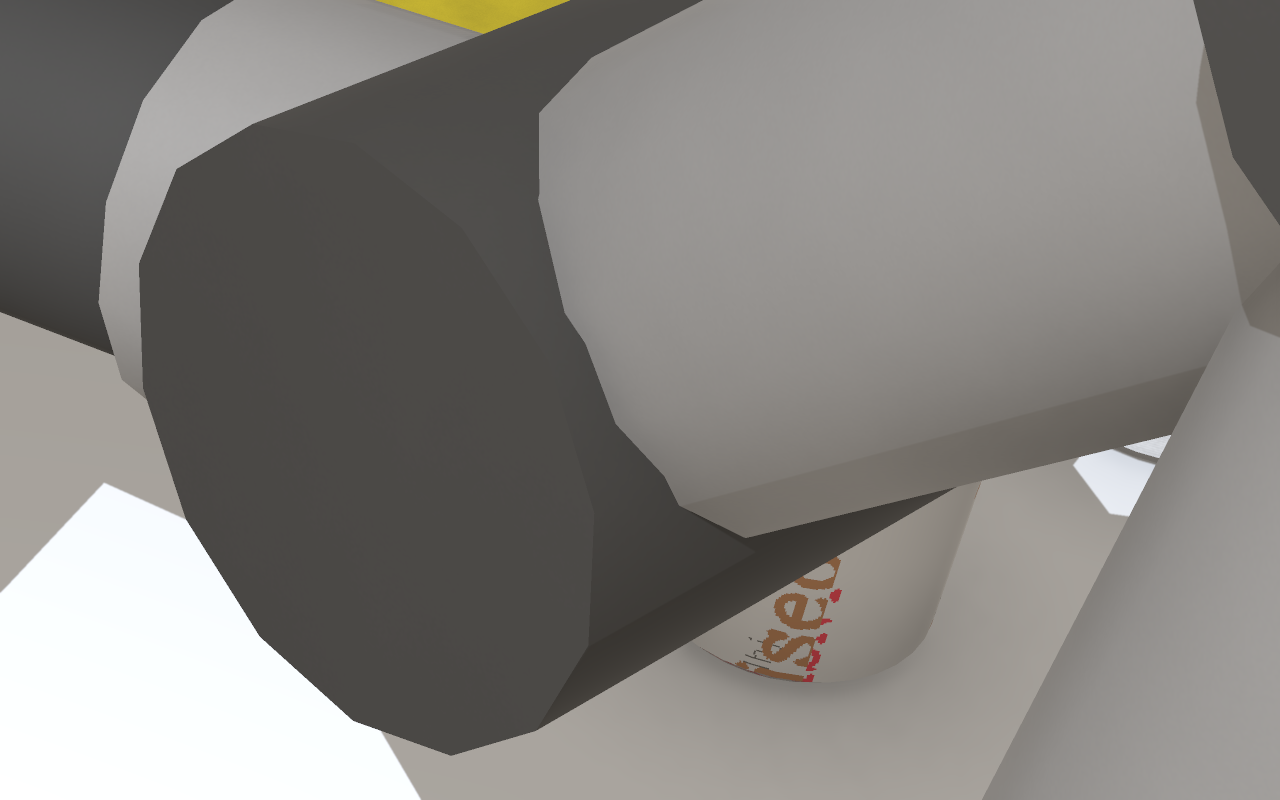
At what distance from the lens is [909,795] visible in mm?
709

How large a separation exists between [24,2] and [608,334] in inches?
5.79

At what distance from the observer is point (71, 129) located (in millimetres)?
547

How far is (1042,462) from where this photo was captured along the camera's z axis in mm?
436

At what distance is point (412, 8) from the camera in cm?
228.4

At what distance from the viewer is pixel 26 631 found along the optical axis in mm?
695

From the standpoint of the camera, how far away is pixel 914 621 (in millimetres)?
724

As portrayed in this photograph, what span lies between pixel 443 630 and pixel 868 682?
24.3 cm

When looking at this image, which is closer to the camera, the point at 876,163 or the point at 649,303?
the point at 876,163

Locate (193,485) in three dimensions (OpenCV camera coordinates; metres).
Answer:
(-0.069, 0.013, 0.536)

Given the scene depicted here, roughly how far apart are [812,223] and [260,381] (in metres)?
0.126

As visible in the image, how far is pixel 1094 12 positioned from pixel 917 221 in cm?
4.2

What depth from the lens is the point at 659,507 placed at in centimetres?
48.1

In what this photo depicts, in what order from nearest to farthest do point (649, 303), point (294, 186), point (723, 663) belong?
point (649, 303) → point (294, 186) → point (723, 663)

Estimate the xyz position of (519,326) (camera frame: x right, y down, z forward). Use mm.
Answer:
(-16, -10, 467)

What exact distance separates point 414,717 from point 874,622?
0.214 metres

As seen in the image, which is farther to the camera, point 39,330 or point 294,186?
point 39,330

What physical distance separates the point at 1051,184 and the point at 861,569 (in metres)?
0.328

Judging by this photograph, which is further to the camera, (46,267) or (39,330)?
(39,330)

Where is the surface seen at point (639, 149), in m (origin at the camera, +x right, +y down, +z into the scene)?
(0.000, -0.033, 0.454)

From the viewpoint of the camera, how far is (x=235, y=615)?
71.0 cm

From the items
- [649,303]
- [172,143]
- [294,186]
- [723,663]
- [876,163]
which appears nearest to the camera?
[876,163]

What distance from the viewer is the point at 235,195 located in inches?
19.76
